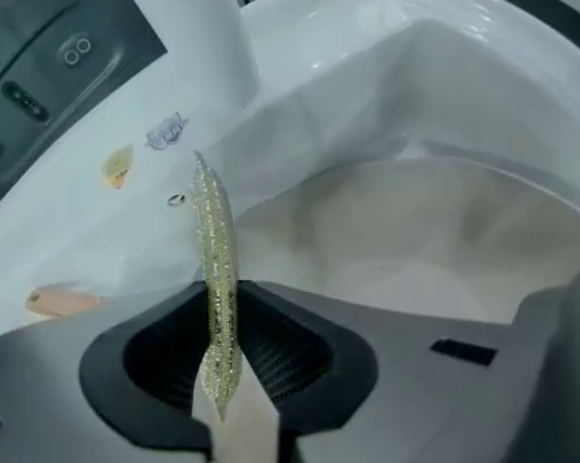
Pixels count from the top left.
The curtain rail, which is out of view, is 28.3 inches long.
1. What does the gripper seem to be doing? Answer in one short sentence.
It seems to be holding or picking up a long, thin, glittery item near a white basin.
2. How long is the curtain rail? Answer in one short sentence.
The curtain rail is 28.3 inches long.
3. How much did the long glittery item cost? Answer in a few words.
Can't tell from the photo.
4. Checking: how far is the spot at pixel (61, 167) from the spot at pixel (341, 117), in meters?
approx. 0.284 m
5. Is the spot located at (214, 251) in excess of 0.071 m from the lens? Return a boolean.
true
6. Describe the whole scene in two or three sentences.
A dark and grey gripper is seen from above, with a long, glittery, yellow-green item between its jaws. Behind it is a glossy white basin-like surface with a few small things on its rim, including a yellowish piece and a purplish-grey piece. A dark grey panel with some markings is in the upper left corner.
